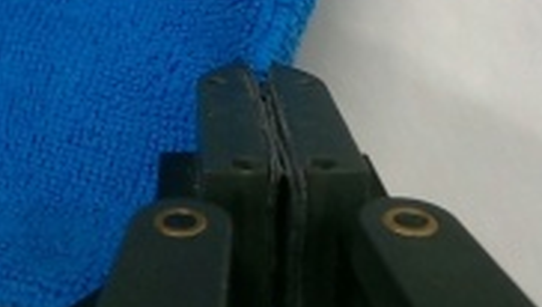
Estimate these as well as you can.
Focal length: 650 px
(1) The folded blue cloth seen at x=31, y=1 is how far from the camera in cm? Answer in JSON.
Solution: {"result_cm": 14.6}
(2) The spot at pixel x=46, y=102 is how far from the camera in cm? Answer in JSON.
Solution: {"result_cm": 13.3}
(3) The spot at pixel x=516, y=135 is how far from the camera in cm? Answer in JSON.
Solution: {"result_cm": 13.1}
(4) The spot at pixel x=275, y=111 is how far from the camera in cm? Answer in JSON.
Solution: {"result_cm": 9.5}
(5) The spot at pixel x=376, y=302 is how far from the camera in cm? Answer in JSON.
Solution: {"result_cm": 6.8}
(6) The spot at pixel x=25, y=278 is how far from the camera in cm? Answer in JSON.
Solution: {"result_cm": 11.2}
